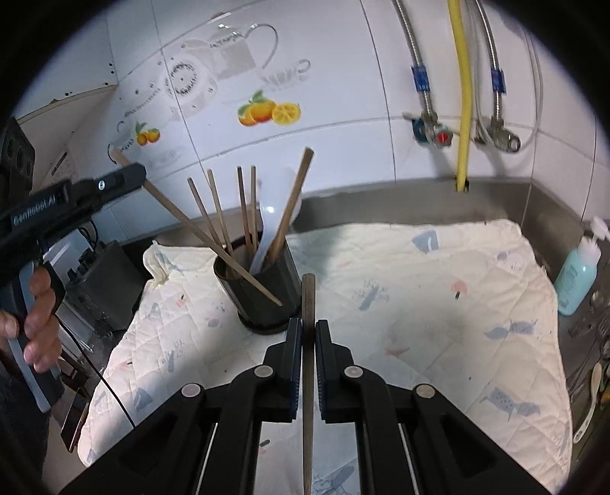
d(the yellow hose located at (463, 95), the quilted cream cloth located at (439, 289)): 30 cm
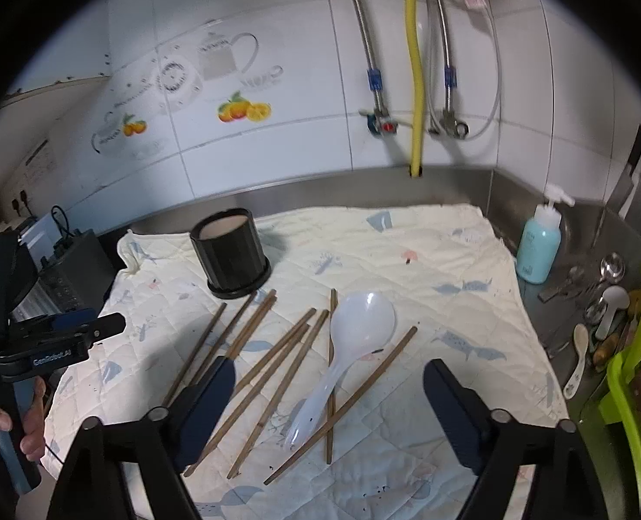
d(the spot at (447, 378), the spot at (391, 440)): 16 cm
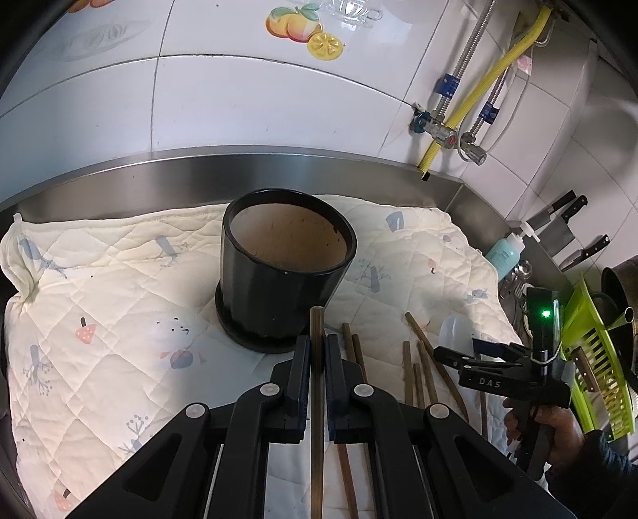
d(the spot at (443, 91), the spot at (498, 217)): 33 cm
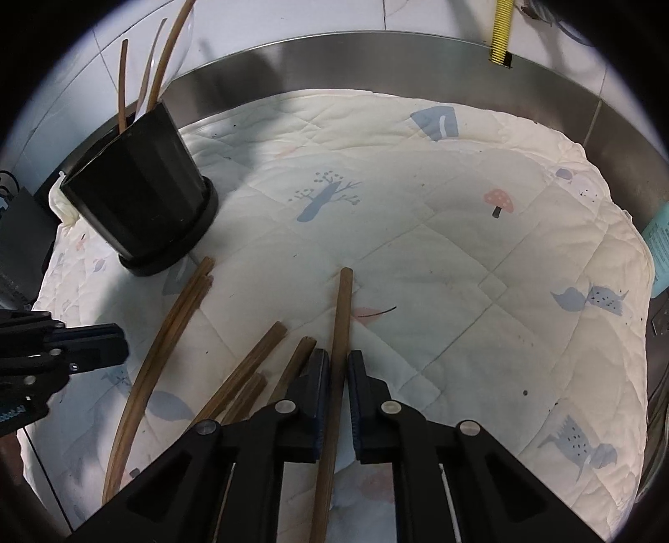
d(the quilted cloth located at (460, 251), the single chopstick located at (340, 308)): 8 cm
